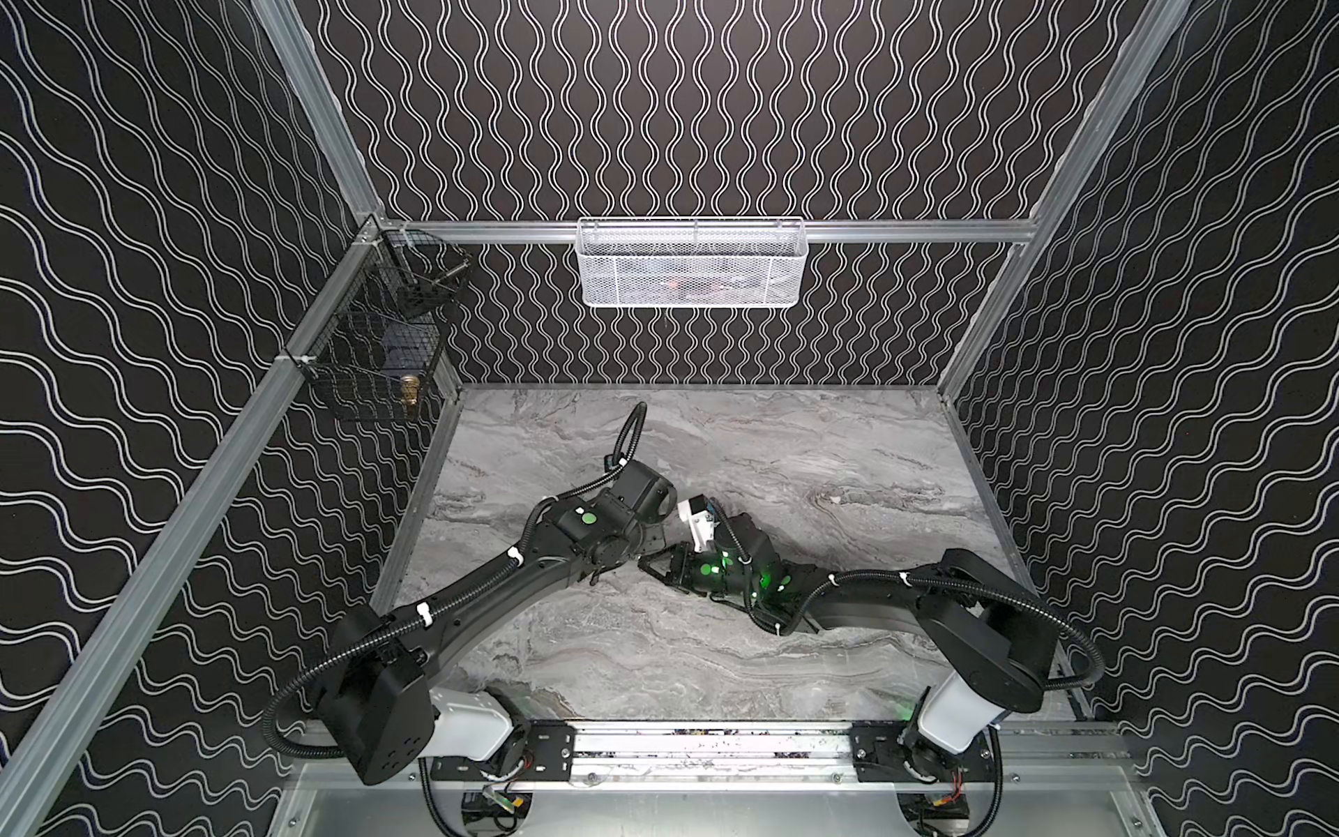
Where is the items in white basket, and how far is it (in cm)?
(687, 289), 90.8 cm
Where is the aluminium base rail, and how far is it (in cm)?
(716, 751), 76.9 cm
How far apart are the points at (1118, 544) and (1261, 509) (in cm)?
20.3
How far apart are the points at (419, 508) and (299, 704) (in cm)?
39.0
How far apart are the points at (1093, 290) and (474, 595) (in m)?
0.995
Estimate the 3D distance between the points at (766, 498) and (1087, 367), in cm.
56.7
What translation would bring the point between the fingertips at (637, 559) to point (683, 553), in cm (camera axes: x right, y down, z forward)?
7.0, -2.7, -8.3
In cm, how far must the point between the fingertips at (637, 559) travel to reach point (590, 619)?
16.0
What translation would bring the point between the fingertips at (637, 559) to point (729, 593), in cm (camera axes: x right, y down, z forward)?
13.3, 2.6, -9.3
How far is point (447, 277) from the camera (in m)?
0.928
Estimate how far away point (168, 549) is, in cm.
53.7
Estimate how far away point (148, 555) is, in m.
0.530
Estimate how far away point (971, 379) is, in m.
1.184
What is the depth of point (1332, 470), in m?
0.514
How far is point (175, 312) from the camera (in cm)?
56.1
